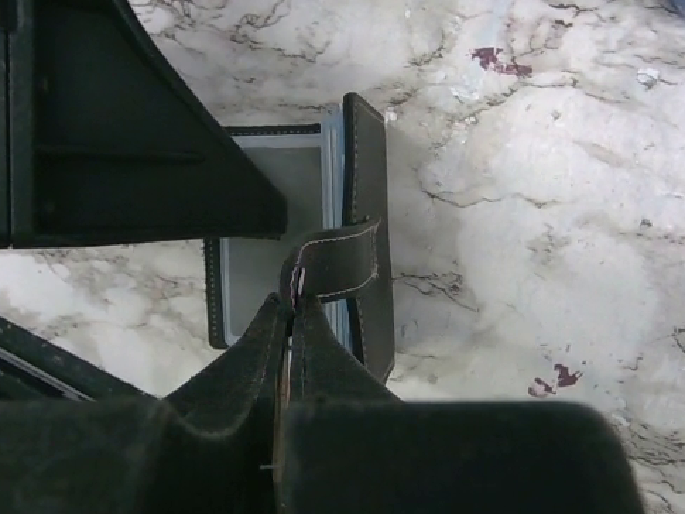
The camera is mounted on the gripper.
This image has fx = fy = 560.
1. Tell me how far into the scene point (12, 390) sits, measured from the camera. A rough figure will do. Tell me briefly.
Relative to the camera, point (12, 390) sits at a depth of 33 centimeters.
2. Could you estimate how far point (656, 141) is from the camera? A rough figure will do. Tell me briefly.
Point (656, 141) sits 21 centimeters from the camera.
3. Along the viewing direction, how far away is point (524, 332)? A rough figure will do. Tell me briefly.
The camera sees point (524, 332) at a depth of 23 centimeters.
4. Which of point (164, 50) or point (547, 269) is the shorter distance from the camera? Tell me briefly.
Of point (164, 50) and point (547, 269), the shallower in depth is point (547, 269).
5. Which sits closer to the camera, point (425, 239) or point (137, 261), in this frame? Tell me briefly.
Of point (425, 239) and point (137, 261), the one in front from the camera's view is point (425, 239).
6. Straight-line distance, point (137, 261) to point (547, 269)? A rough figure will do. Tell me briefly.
Point (137, 261) and point (547, 269) sit about 20 centimeters from each other.
